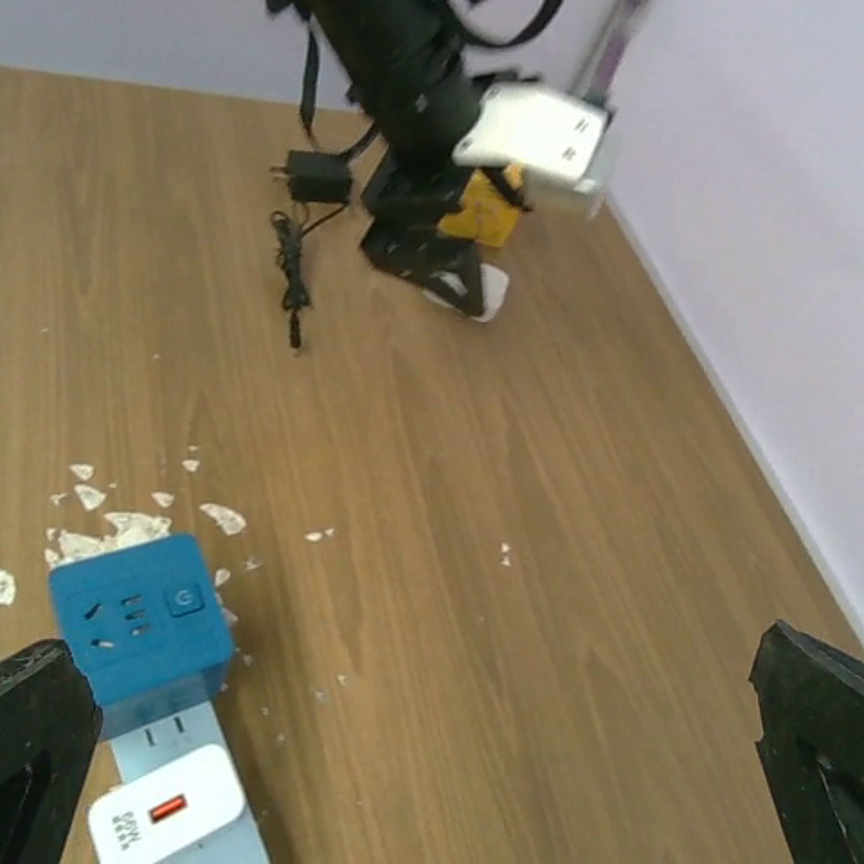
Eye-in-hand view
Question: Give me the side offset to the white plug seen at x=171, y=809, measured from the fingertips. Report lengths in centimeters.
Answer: 9.0 to the left

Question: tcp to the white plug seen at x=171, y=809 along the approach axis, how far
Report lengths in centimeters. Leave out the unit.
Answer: 9.4

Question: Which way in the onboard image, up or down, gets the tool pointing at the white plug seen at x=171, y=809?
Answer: down

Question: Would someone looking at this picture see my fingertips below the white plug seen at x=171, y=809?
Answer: no

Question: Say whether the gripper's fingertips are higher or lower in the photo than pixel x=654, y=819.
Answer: higher

